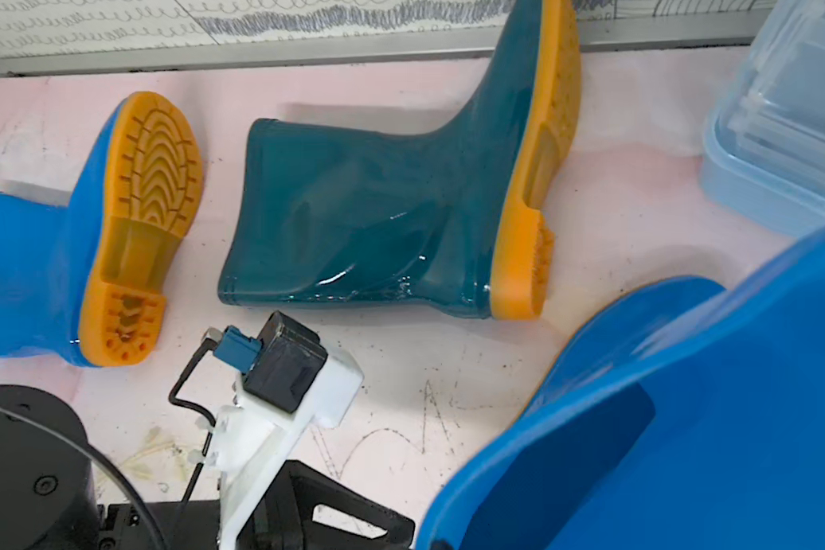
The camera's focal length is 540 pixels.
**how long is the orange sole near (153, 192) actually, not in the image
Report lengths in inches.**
Estimated 9.0 in.

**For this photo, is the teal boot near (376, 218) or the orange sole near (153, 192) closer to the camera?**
It's the teal boot.

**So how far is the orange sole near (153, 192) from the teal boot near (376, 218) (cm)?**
I'd say 22.1 cm.

